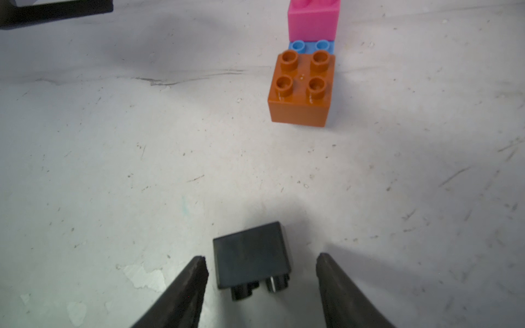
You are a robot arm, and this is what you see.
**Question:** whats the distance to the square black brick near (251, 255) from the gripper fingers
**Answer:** 2.0cm

